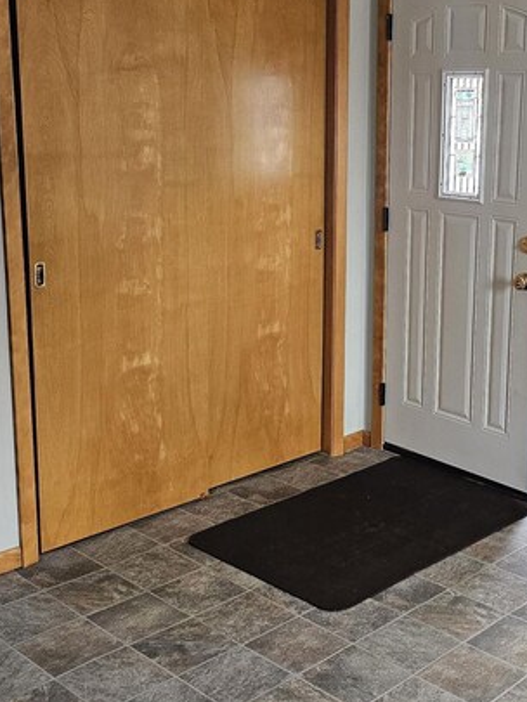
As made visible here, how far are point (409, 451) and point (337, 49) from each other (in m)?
1.79

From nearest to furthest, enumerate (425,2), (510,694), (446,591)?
(510,694)
(446,591)
(425,2)

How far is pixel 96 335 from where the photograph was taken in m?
3.50

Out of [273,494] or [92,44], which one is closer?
[92,44]

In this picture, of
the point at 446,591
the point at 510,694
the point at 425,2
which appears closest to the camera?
the point at 510,694

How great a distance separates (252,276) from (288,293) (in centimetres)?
23

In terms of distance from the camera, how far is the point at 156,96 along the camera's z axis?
3.47 m

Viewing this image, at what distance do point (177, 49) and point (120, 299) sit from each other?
3.01ft

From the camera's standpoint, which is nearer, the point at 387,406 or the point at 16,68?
the point at 16,68

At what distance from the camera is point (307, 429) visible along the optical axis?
437cm

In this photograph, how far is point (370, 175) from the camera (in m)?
4.27

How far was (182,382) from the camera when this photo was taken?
150 inches

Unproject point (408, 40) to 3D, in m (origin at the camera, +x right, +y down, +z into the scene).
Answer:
(0.61, -1.30, 3.97)

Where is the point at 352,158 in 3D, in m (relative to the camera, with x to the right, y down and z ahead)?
(0.39, -0.84, 4.19)

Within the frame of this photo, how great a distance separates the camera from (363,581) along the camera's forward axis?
3313mm

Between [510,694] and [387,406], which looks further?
[387,406]

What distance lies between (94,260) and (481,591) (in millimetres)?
1729

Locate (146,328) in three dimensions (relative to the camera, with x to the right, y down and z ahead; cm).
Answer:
(-42, -9, 363)

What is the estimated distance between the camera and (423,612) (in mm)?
3105

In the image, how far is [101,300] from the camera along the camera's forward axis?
3483mm

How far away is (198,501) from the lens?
3963mm

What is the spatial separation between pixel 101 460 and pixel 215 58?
5.05ft

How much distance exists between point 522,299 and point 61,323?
68.3 inches
